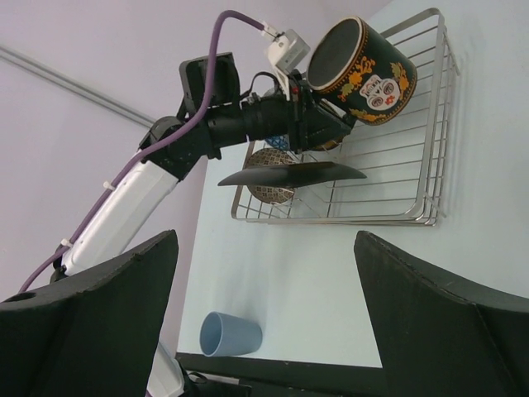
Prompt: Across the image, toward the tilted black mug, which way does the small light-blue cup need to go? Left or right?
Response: Right

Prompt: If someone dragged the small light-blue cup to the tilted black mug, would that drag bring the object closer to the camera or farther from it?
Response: Closer

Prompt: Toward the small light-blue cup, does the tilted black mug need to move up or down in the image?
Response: Down

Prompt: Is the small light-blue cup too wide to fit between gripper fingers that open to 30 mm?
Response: Yes

